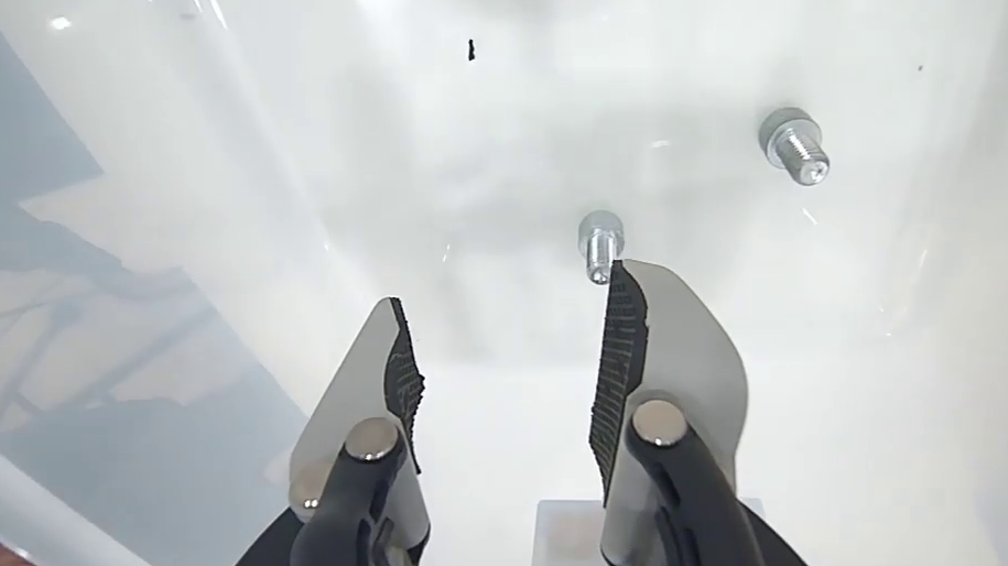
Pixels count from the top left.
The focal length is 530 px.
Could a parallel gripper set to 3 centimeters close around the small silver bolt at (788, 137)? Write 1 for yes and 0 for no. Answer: 1
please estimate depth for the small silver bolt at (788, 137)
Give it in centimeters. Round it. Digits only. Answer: 12
